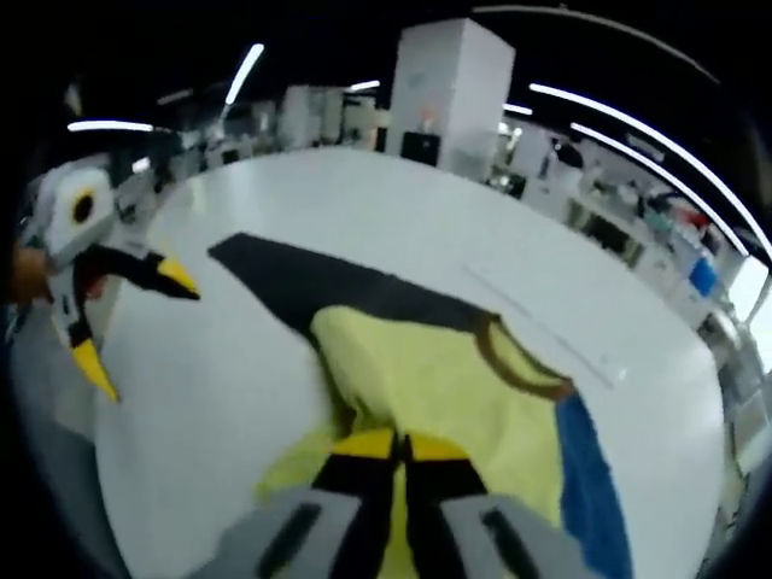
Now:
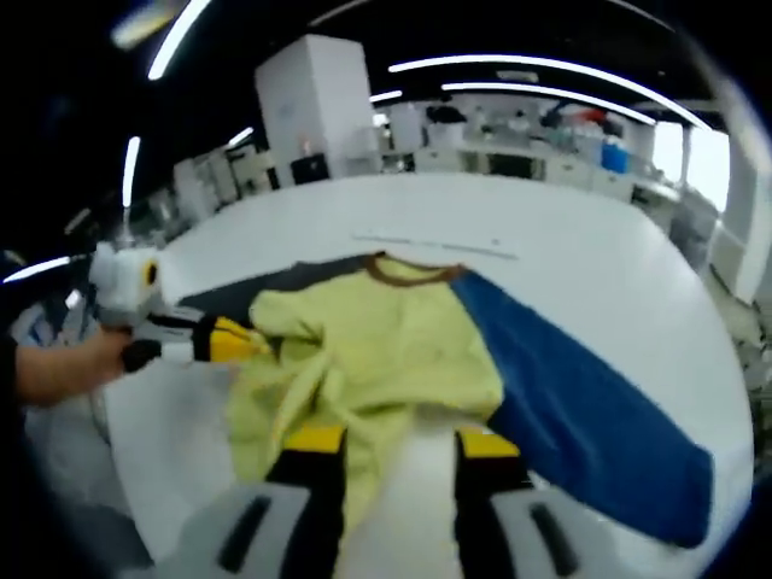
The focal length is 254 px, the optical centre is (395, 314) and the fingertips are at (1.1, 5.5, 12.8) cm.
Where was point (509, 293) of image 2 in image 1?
[599, 441]
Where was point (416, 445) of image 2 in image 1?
out of view
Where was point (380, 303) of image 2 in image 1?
[480, 395]
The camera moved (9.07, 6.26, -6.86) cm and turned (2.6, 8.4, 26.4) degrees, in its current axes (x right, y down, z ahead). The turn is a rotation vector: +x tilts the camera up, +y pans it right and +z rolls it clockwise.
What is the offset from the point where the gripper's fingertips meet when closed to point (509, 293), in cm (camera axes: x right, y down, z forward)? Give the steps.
Same point in image 1: (599, 441)
Lens distortion: too large to triangulate
Depth ≈ 27.5 cm
Right of the camera ≈ 13.3 cm
Down from the camera ≈ -2.4 cm
From the fingertips = (right, down, depth) - fingertips = (13.3, -2.4, 27.5) - (1.1, 5.5, 12.8) = (12.2, -7.9, 14.7) cm
Between the fingers? no
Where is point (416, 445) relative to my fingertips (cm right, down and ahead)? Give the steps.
Same point in image 1: out of view, so can't triangulate
Depth ≈ 16.2 cm
Right of the camera ≈ 1.5 cm
Down from the camera ≈ 9.3 cm
From the fingertips = (right, down, depth) - fingertips = (1.5, 9.3, 16.2) - (1.1, 5.5, 12.8) = (0.4, 3.8, 3.4) cm
Between the fingers? no
